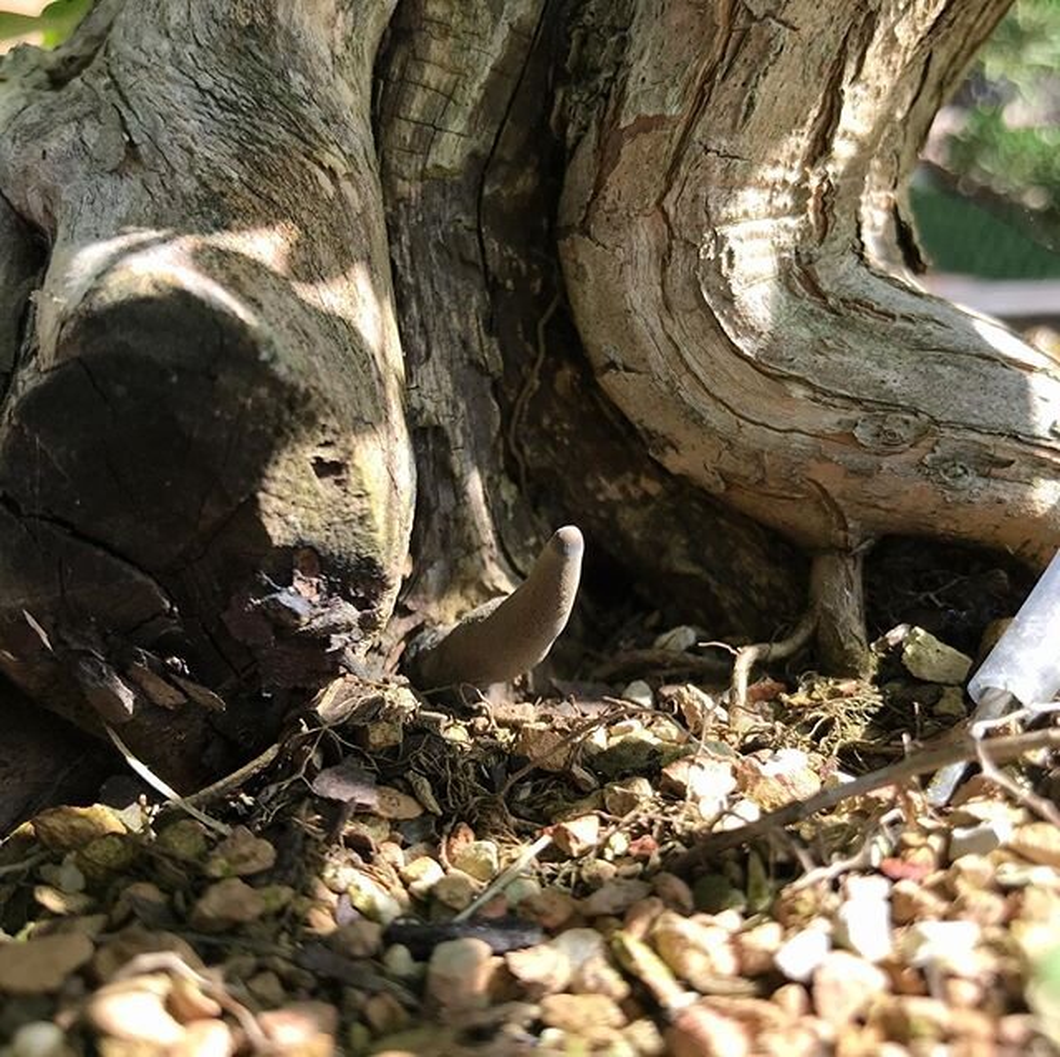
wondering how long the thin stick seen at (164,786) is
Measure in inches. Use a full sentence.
The longest measurement of the thin stick seen at (164,786) is around 1.0 in.

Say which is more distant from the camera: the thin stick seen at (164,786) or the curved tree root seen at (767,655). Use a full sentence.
Between the thin stick seen at (164,786) and the curved tree root seen at (767,655), the object deeper in the scene is the curved tree root.

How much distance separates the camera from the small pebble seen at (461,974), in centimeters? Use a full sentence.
Measured from the camera, the small pebble seen at (461,974) is 24.7 cm away.

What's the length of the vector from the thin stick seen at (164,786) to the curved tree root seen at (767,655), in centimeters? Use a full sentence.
The direct distance between the thin stick seen at (164,786) and the curved tree root seen at (767,655) works out to 11.8 cm.

